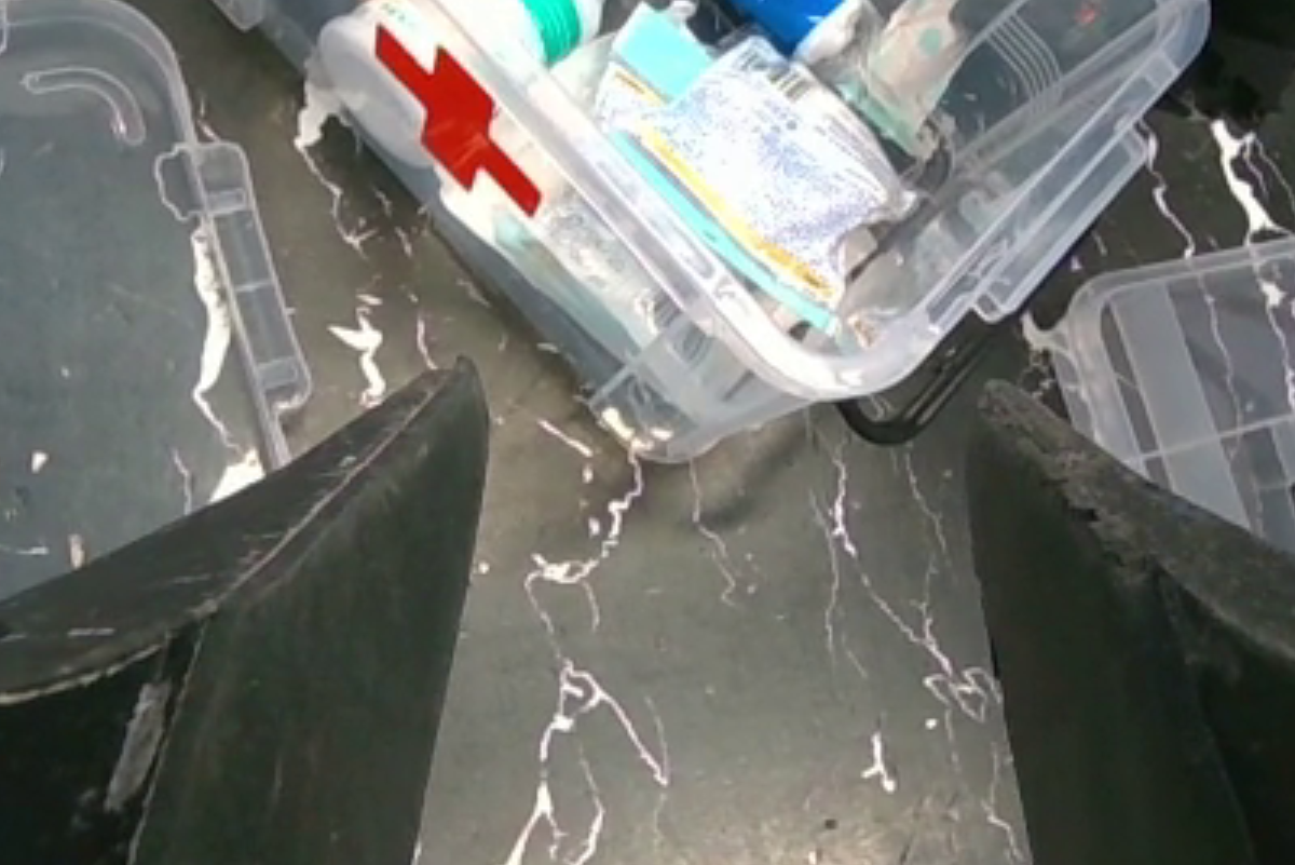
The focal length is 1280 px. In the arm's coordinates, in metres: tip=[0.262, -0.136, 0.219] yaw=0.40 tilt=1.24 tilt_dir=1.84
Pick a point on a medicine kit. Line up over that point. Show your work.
Medicine kit: at (694, 43)
Spot straight below the gripper: (447, 570)
Offset right in the picture: about 0.056 m
Offset up in the picture: about 0.152 m
Picture right, in the arm's axes = (cos(yaw), sin(yaw)) = (cos(0.40), sin(0.40)) = (0.921, 0.389)
Picture up, in the arm's axes = (-sin(yaw), cos(yaw)) = (-0.389, 0.921)
Move = offset right * picture right + offset up * picture up = 0.056 * (0.921, 0.389) + 0.152 * (-0.389, 0.921) = (-0.008, 0.162) m
Goal = tip + move = (0.262, -0.136) + (-0.008, 0.162) = (0.254, 0.026) m
Distance to move = sqrt((-0.008)^2 + 0.162^2) = 0.162 m
Lined up to begin with (within 0.02 m)? 0.162 >= 0.02, so no
